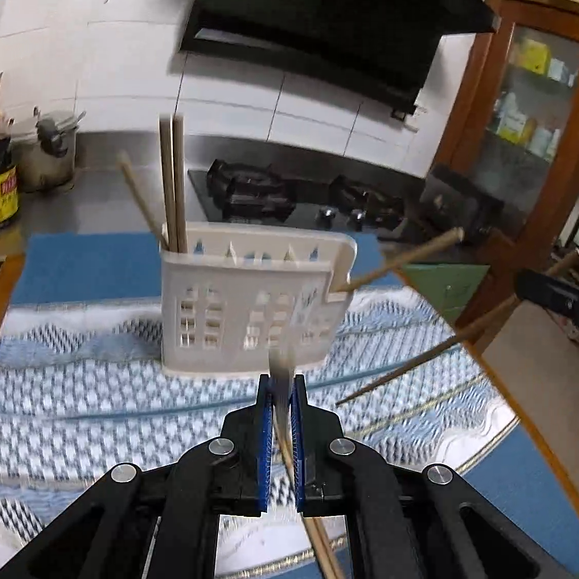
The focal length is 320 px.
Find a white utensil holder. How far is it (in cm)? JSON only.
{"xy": [246, 291], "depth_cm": 26.4}
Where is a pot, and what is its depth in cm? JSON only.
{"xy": [44, 138], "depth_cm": 46.9}
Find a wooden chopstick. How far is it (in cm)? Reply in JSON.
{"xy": [375, 275], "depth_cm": 29.2}
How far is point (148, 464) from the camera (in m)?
0.233
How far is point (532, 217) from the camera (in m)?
0.941
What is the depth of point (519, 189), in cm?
99.5
